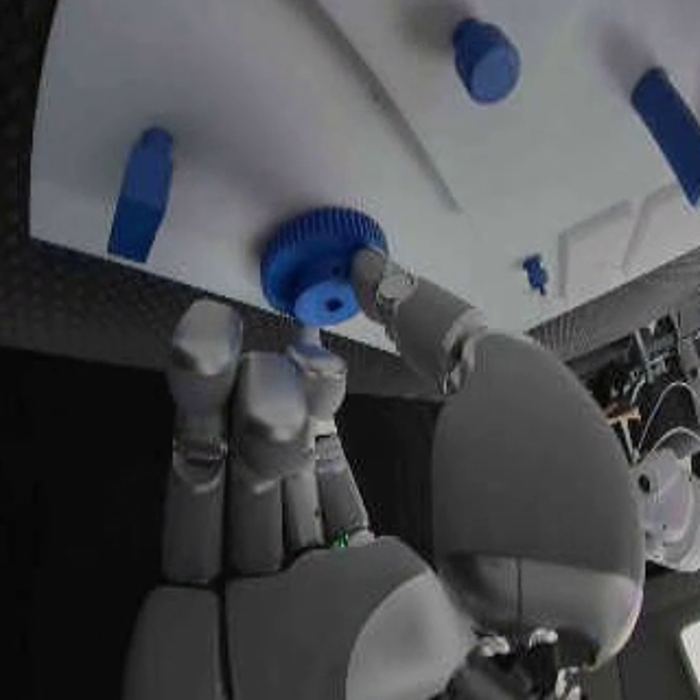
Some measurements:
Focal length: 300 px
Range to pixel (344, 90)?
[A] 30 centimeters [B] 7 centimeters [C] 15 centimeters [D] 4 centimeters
[B]

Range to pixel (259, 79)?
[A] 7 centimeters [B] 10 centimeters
[A]

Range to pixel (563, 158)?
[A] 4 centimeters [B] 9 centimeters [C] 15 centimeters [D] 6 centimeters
[B]

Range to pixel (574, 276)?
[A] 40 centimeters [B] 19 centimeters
[B]

